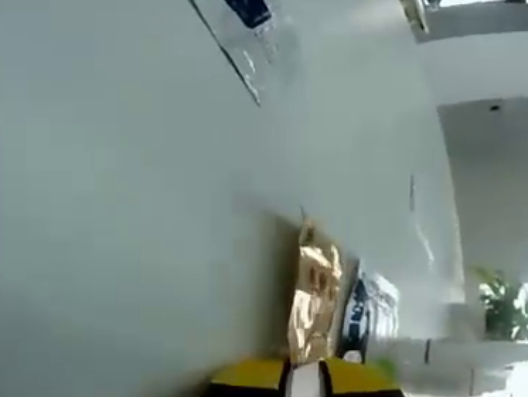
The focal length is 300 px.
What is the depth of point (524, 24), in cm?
153.4
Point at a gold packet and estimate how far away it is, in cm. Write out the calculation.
Location: (316, 295)
Opposite edges: (309, 362), (321, 233)
Apparent span = √((321 − 309)² + (362 − 233)²) = 130 px
True span ≈ 6.5 cm
Depth = focal length × true span / apparent span = 300 × 6.5 / 130 = 15.0 cm
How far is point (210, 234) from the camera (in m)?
0.104
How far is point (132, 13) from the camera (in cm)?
7.1
